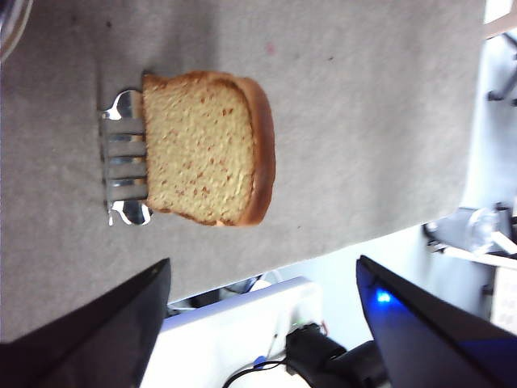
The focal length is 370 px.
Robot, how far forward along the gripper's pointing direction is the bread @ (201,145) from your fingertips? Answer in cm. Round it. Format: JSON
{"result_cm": 15}
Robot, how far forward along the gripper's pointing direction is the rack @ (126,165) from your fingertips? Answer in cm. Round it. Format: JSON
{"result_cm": 19}
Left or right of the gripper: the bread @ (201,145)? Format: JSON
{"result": "left"}
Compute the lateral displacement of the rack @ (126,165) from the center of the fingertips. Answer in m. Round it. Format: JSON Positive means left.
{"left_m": 0.12}
